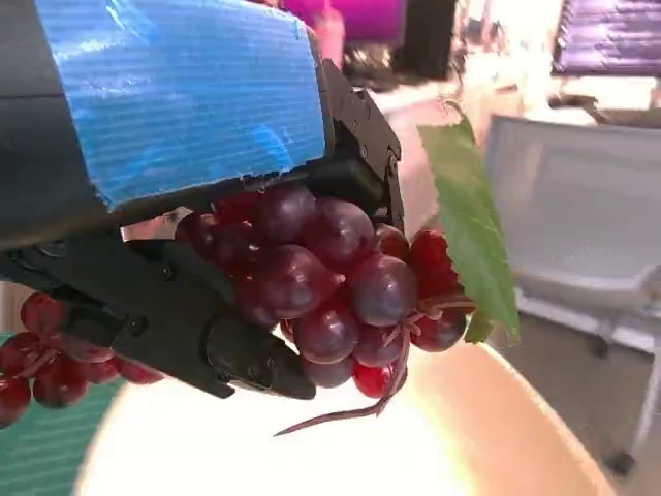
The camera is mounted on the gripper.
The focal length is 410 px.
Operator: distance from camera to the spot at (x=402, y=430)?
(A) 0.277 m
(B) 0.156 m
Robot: A
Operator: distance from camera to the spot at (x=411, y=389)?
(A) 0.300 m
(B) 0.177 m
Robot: A
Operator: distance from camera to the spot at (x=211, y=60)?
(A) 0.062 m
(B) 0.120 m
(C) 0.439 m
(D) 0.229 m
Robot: A
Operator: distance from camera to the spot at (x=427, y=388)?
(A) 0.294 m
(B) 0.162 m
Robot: A
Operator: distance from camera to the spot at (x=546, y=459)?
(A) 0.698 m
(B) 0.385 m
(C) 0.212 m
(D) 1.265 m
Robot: C
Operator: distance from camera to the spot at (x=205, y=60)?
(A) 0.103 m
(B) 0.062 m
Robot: B
